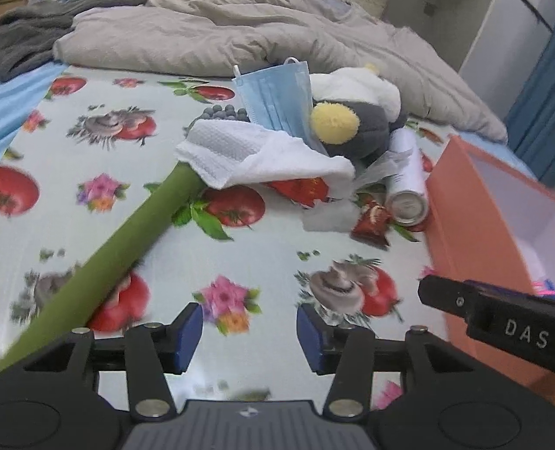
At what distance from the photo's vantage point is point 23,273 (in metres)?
0.221

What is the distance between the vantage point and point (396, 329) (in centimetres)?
30.0

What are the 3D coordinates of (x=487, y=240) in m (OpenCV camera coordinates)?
(0.222, 0.014, 0.294)

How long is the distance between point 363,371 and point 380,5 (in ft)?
7.267

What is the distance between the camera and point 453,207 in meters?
0.372

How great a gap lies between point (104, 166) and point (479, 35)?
2.108 metres

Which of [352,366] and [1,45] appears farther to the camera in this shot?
[1,45]

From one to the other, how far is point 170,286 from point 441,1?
96.08 inches

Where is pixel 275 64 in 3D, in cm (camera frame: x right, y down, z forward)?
(0.1, -31.1, 58.0)

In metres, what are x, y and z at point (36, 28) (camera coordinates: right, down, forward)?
(-0.560, -0.485, 0.517)

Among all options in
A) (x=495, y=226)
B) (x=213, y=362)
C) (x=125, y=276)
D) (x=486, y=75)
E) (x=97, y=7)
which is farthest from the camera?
(x=486, y=75)

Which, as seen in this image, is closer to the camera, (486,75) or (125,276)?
(125,276)

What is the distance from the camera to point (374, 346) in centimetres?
8.7

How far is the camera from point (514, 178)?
0.424m

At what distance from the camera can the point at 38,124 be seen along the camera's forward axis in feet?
1.111

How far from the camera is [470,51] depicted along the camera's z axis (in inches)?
60.53

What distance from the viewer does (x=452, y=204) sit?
0.374 meters

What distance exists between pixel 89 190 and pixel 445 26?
7.550 ft

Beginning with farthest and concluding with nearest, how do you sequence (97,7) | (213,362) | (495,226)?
1. (97,7)
2. (495,226)
3. (213,362)

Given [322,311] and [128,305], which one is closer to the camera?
[128,305]

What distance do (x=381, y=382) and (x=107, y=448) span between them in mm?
263

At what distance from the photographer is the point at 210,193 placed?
0.358 m

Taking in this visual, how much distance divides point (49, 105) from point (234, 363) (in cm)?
44.2
